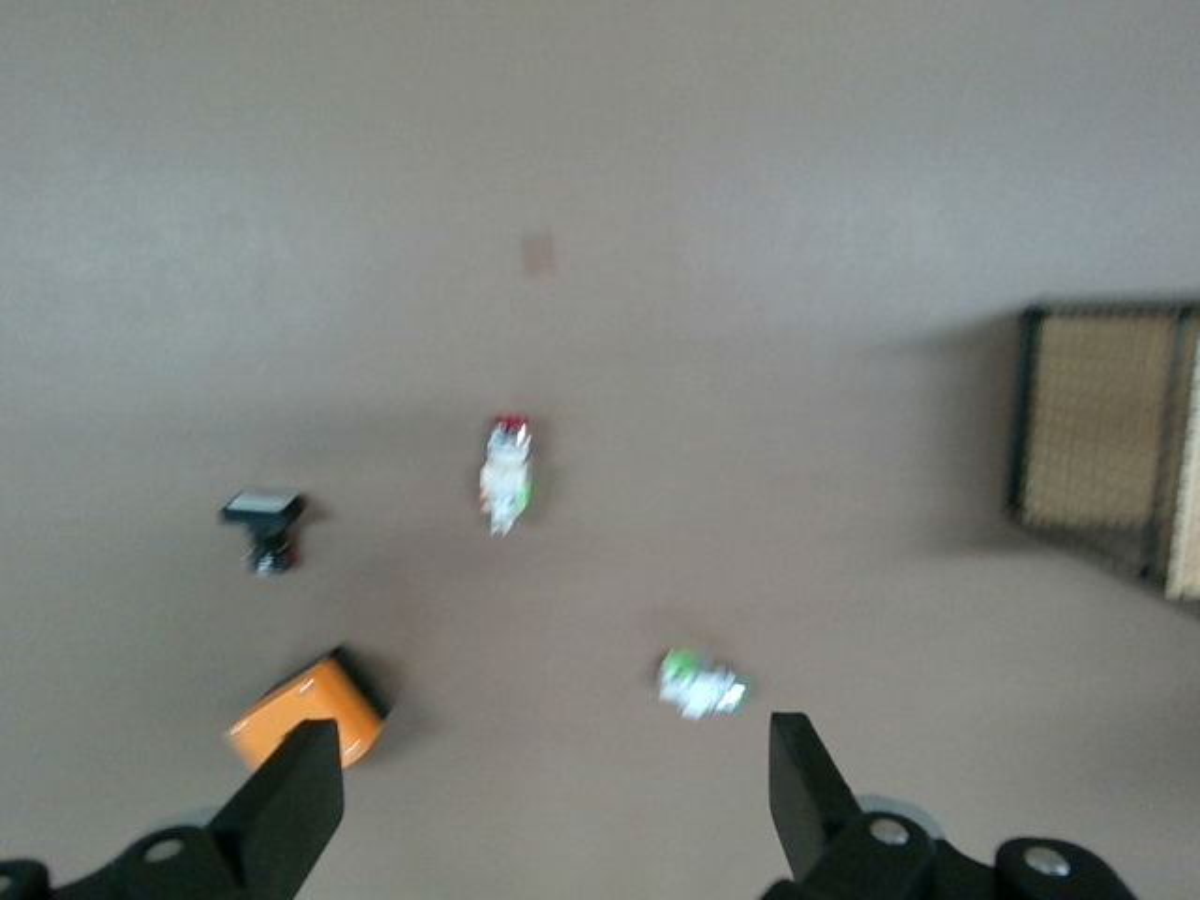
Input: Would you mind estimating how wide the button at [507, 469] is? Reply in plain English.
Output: roughly 3.8 centimeters
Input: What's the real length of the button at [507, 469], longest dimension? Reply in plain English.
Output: I'd guess 8.8 centimeters.
